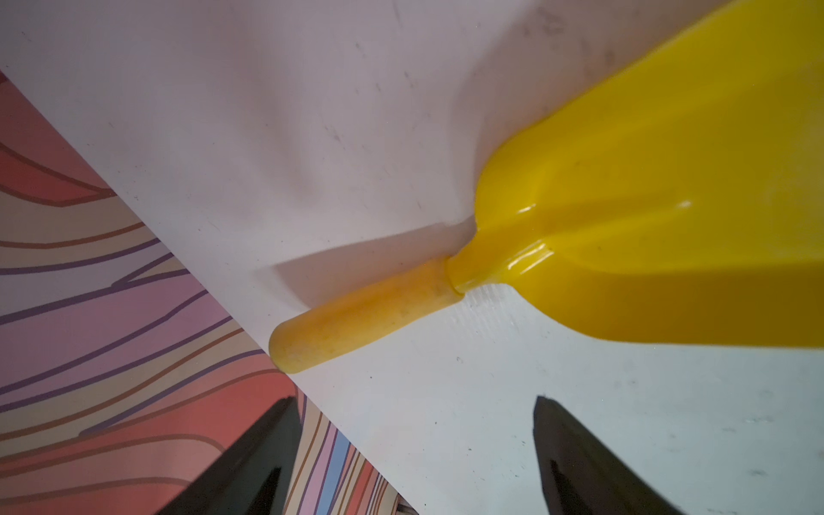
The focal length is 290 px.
lateral correction for the handle	left 20 millimetres
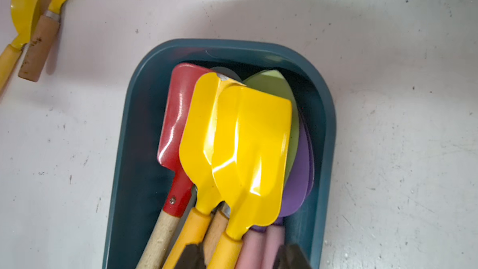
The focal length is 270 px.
lateral correction for the brown wooden handle at [39, 49]	left 269 millimetres
